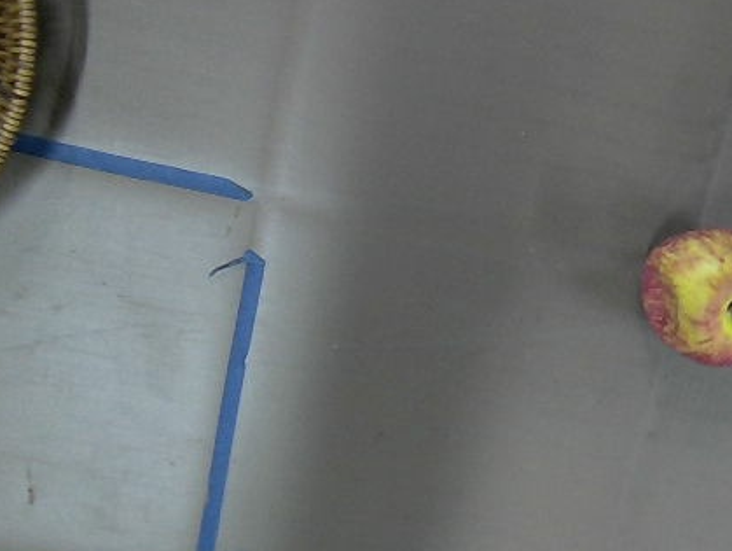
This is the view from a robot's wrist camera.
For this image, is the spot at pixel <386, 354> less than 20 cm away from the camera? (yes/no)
No
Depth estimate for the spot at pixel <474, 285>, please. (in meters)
0.454 m
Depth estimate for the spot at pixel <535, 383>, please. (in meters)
0.464 m
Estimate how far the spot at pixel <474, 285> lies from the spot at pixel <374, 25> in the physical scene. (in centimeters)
14.8 cm
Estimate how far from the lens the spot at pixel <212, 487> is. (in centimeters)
47.1 cm
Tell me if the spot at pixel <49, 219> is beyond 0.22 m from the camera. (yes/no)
Yes
